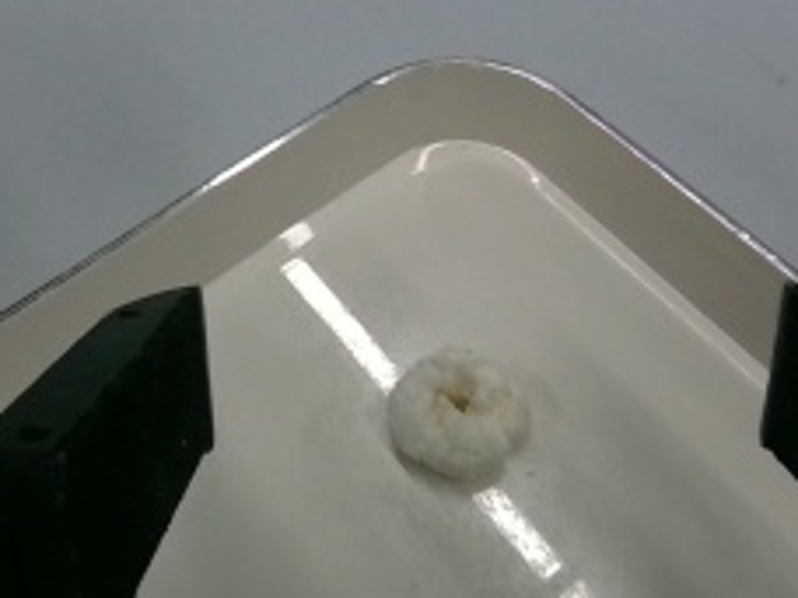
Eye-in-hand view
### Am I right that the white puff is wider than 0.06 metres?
no

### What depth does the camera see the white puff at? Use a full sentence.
Looking through the camera, the white puff is about 0.125 metres away.

